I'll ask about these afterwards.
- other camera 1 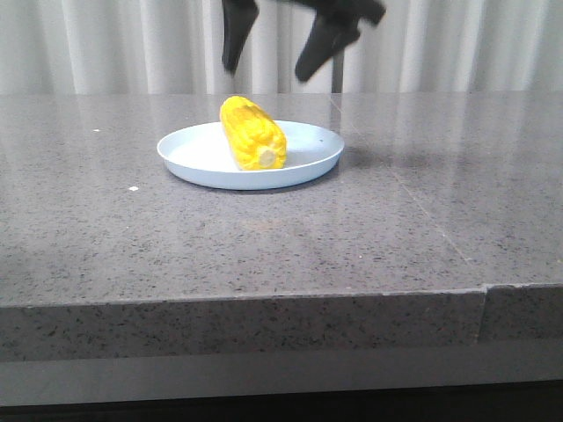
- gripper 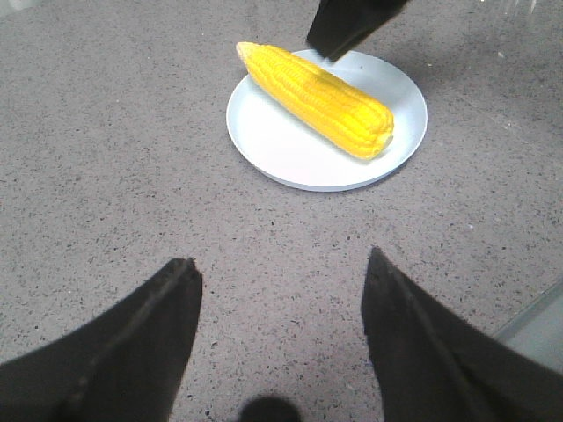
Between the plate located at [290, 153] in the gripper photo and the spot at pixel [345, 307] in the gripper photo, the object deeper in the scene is the plate located at [290, 153] in the gripper photo.
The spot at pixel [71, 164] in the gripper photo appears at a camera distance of forty centimetres.
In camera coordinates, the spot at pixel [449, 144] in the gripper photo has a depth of thirty-nine centimetres.
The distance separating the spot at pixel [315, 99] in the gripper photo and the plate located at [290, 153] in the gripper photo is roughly five centimetres.
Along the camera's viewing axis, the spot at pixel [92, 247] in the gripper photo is thirty-four centimetres out.
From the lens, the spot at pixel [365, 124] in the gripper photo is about thirty-five centimetres away.
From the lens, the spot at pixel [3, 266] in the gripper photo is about thirty-four centimetres away.
